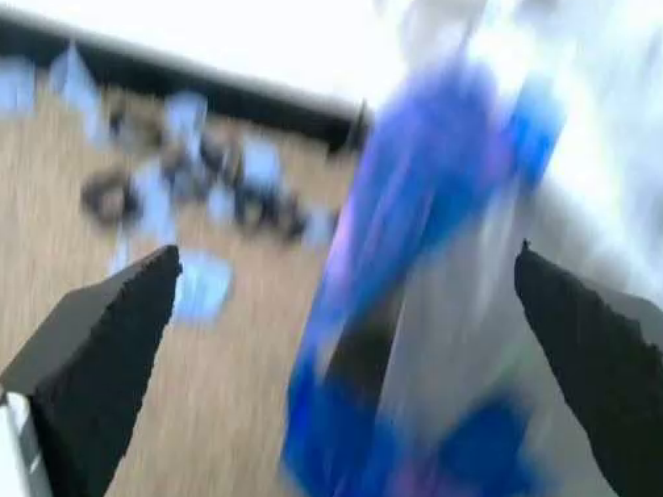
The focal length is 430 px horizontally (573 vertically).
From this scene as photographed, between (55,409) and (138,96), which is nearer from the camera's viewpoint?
(55,409)

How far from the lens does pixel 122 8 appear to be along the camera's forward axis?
0.438 m

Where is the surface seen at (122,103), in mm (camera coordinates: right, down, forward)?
(-245, -128, 491)

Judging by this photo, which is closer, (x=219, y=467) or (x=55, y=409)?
(x=55, y=409)

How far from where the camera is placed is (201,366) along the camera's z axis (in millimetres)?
385

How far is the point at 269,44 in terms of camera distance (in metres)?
0.490

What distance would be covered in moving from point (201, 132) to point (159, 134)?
0.164ft

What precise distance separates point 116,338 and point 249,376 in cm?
32.3

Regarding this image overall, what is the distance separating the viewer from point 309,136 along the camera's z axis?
565 mm

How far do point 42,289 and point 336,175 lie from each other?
1.161 ft

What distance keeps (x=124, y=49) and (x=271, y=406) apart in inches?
13.09

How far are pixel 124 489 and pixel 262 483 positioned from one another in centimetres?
10.8

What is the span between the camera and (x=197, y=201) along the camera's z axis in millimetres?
474

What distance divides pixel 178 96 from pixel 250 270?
0.186m

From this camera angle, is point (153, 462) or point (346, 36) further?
point (346, 36)

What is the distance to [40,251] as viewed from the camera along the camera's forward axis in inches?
14.94

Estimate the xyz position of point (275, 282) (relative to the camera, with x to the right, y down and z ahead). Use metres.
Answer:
(-0.061, 0.028, 0.465)

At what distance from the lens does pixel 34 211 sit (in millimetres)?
396

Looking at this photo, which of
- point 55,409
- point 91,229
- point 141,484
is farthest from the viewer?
point 91,229

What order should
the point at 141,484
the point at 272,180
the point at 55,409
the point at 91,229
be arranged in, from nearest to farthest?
the point at 55,409
the point at 141,484
the point at 91,229
the point at 272,180

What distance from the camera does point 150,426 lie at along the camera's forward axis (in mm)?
342

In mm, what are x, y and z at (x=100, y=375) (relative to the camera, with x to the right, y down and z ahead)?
(-45, 18, 80)

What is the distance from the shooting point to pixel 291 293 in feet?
1.533
